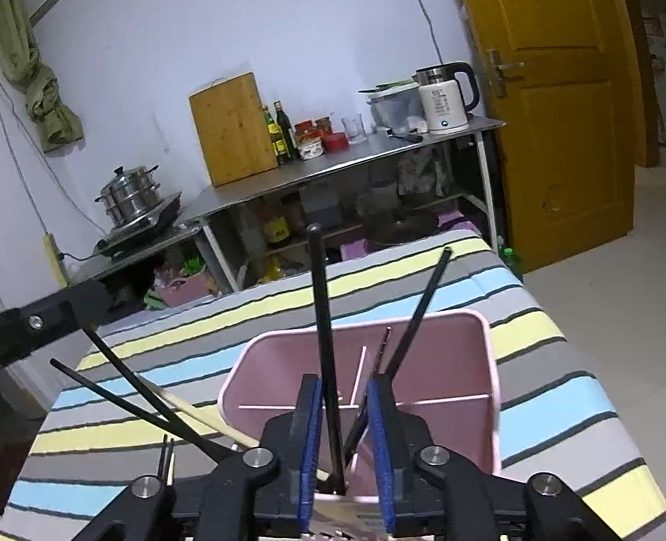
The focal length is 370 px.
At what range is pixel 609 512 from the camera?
6.01 inches

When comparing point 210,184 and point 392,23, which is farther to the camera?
point 210,184

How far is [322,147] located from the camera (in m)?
1.42

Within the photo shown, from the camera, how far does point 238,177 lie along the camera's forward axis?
151.6 centimetres

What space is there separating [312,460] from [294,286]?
498mm

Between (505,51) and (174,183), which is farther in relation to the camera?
(174,183)

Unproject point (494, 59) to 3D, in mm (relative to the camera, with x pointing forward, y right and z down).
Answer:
(1080, 576, -780)

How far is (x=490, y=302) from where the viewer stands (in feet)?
1.29

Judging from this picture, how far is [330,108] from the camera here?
1.47 meters

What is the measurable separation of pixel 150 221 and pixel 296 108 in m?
0.76

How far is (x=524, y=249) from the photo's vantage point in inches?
56.80

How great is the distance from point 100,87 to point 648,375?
249.5cm

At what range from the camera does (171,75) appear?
4.423 feet

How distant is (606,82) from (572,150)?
1.313 ft

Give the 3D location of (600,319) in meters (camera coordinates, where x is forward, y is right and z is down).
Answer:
(1.124, 1.023, 0.171)

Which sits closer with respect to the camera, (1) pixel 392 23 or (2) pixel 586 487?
(2) pixel 586 487

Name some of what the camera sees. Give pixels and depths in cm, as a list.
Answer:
- steel shelf [345,163]: 115.6 cm
- striped tablecloth [553,347]: 30.1 cm
- pink utensil holder [440,371]: 21.0 cm
- wooden door [541,62]: 108.5 cm

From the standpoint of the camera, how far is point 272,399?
0.761 ft
